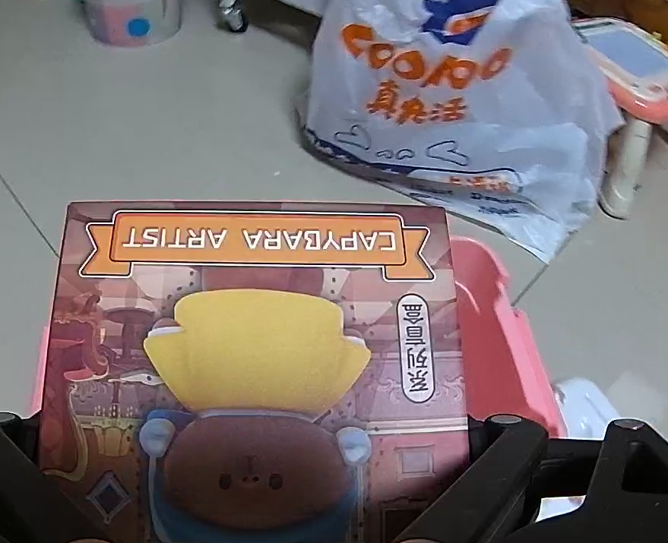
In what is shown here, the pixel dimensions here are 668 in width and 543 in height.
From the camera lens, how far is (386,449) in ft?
0.347

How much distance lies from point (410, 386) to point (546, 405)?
0.240m

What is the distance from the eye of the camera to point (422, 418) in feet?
0.355

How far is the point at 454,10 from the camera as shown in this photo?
20.88 inches

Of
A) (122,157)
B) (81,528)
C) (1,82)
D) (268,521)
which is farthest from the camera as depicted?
(1,82)

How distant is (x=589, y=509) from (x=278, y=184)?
23.07 inches

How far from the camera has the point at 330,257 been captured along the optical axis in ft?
0.389

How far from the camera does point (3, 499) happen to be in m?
0.067

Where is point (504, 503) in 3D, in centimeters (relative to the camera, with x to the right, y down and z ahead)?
(2.6, 3.4, 7.7)

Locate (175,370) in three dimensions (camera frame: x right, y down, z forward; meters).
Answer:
(-0.030, 0.019, 0.104)

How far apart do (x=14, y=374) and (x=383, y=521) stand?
1.425 feet

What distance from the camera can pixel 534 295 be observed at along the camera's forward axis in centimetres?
58.2

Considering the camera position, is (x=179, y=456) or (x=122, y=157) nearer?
(x=179, y=456)

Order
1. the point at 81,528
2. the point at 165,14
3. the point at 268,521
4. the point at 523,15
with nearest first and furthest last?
the point at 81,528 → the point at 268,521 → the point at 523,15 → the point at 165,14

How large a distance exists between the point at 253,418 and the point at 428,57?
0.499 metres

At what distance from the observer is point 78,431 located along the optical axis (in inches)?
3.85

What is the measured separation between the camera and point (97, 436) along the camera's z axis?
9.9 centimetres

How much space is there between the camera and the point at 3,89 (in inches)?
27.19

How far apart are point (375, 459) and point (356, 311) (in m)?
0.030

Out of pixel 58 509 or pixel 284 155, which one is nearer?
pixel 58 509

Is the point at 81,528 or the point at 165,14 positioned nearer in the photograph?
the point at 81,528

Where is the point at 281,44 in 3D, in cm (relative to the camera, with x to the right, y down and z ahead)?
(-7.7, -36.1, 84.9)

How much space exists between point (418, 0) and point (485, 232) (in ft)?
0.866
